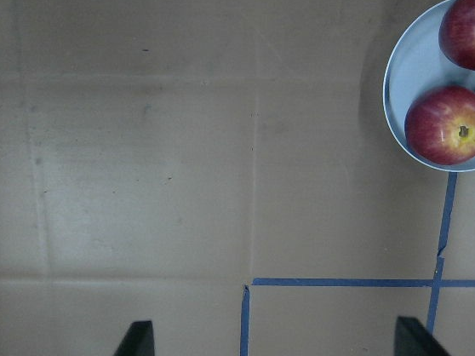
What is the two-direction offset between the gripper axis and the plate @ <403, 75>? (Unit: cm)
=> right: 15.9 cm / up: 14.9 cm
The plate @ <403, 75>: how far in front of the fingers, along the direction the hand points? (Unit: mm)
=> approx. 283 mm
